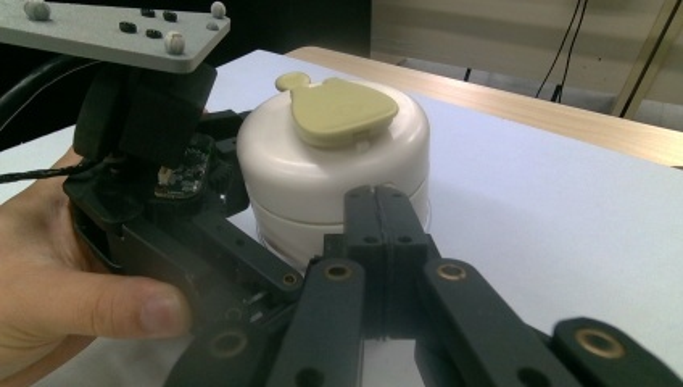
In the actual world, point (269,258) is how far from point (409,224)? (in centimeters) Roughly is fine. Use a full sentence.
The direct distance between point (269,258) and point (409,224) works out to 6 centimeters.

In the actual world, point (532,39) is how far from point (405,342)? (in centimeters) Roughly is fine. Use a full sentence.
The direct distance between point (532,39) and point (405,342) works out to 139 centimeters.

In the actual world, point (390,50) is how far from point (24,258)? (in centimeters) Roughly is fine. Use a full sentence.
The direct distance between point (390,50) and point (24,258) works out to 168 centimeters.

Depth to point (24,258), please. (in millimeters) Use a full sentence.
In this image, the depth of point (24,258) is roughly 123 millimeters.

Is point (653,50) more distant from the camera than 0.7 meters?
yes

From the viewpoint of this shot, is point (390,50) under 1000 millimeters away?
no

